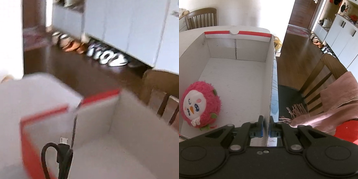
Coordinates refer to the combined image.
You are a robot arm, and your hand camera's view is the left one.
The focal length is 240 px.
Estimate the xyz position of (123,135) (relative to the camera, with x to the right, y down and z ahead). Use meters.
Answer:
(0.072, 0.092, 0.492)

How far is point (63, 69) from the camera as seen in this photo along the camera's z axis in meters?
2.398

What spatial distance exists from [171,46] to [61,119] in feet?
6.018

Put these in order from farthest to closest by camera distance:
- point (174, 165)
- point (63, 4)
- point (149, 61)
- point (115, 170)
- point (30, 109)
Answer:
1. point (63, 4)
2. point (149, 61)
3. point (30, 109)
4. point (115, 170)
5. point (174, 165)

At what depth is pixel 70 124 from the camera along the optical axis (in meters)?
0.423

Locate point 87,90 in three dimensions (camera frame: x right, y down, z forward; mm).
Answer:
(-15, 7, 2124)

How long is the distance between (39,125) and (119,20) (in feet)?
7.124

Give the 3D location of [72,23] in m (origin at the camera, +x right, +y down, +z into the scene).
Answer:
(-0.195, -0.832, 2.958)

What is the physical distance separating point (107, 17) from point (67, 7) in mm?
698

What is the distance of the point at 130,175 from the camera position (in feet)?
1.395

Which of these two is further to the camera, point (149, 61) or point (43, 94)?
point (149, 61)

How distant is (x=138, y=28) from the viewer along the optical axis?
2229mm

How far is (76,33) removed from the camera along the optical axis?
2.960 meters

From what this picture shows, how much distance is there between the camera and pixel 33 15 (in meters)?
3.246

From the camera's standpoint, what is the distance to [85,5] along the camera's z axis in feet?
8.769

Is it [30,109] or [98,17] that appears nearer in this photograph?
[30,109]

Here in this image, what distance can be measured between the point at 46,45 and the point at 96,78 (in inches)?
36.49

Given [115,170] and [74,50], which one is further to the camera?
[74,50]

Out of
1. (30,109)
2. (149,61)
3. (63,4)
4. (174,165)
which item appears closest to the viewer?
(174,165)

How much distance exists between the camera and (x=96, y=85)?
2198 mm

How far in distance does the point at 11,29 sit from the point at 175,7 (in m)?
1.341

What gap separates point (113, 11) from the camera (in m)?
2.402

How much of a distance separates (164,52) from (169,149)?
182.9cm
